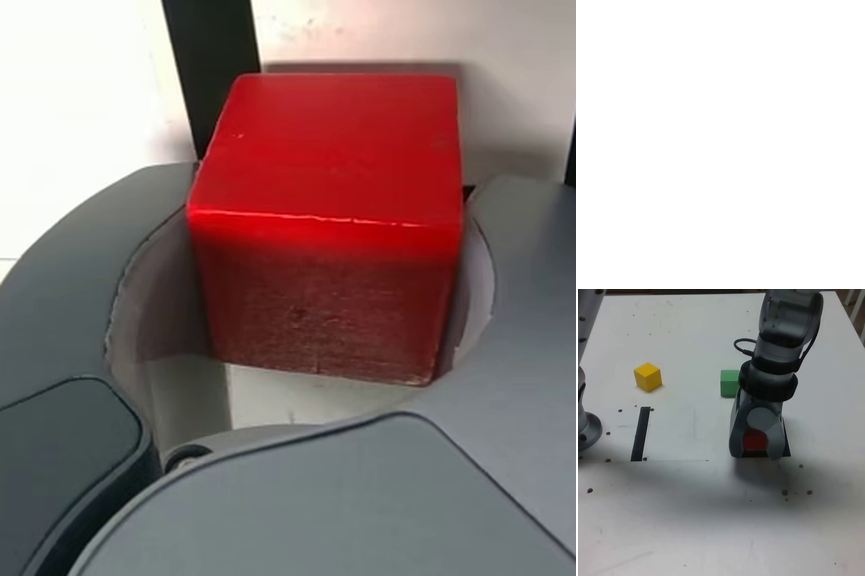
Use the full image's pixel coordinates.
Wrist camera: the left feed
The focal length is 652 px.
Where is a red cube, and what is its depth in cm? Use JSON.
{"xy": [332, 217], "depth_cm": 9.5}
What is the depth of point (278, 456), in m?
0.062
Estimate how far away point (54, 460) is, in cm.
6.8
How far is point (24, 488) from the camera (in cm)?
6.5
